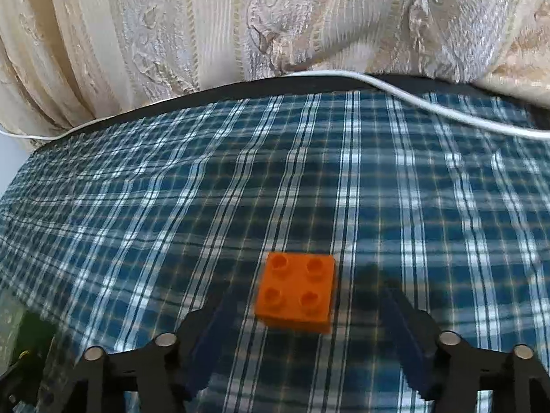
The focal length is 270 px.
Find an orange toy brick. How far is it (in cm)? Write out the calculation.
Position in the image: (294, 298)
Edge pixels: (259, 287), (332, 294)
Size in the image = √((332 - 259)² + (294 - 287)²) = 73 px
Physical size ≈ 3.2 cm
Distance = focal length × physical size / size in the image = 270 × 3.2 / 73 = 11.8 cm
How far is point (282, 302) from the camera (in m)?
0.109
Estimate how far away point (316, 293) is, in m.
0.110
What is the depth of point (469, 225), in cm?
14.1
